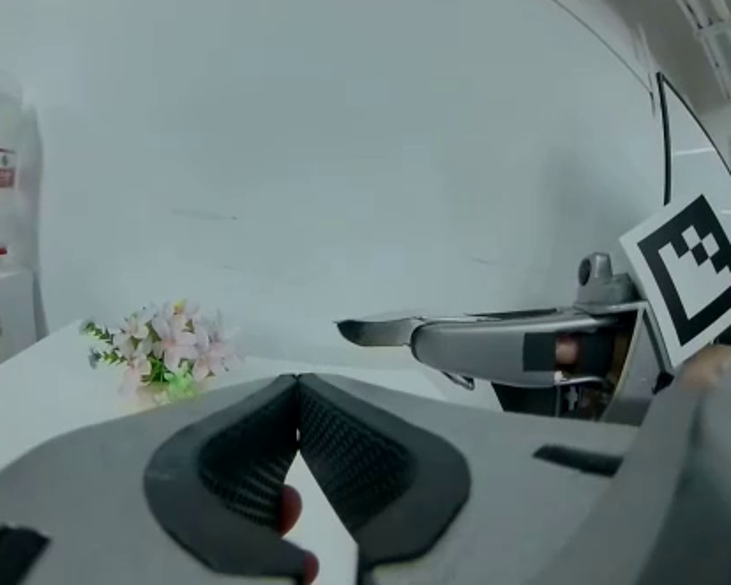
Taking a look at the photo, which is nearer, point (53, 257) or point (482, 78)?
point (53, 257)

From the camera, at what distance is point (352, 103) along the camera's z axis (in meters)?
0.530

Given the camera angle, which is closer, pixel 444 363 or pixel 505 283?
pixel 444 363

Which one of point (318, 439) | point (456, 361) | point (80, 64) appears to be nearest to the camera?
point (318, 439)

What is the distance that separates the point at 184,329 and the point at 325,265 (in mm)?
371

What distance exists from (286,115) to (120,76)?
44.9 centimetres

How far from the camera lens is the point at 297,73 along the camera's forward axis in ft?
1.548

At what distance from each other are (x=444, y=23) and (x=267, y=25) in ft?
1.590

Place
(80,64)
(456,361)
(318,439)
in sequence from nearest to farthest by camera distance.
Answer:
(318,439) → (456,361) → (80,64)

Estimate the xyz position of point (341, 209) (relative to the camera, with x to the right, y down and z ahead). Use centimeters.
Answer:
(-5.0, -19.0, 59.6)

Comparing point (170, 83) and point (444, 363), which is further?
point (170, 83)

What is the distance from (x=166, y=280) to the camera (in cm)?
51.5

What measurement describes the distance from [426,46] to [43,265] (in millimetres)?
1207

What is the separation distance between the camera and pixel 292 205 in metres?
0.559

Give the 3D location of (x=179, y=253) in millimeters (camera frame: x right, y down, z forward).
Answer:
(-423, -79, 508)

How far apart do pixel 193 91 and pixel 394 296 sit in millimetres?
704

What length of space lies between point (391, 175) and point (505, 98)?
1.473ft

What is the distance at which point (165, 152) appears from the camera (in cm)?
43.2

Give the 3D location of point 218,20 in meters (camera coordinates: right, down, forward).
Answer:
(-0.311, -0.648, 0.367)

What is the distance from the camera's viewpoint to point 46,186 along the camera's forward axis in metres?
0.334

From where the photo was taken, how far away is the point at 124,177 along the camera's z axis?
0.413 m

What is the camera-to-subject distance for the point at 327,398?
89mm

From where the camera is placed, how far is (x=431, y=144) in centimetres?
61.5
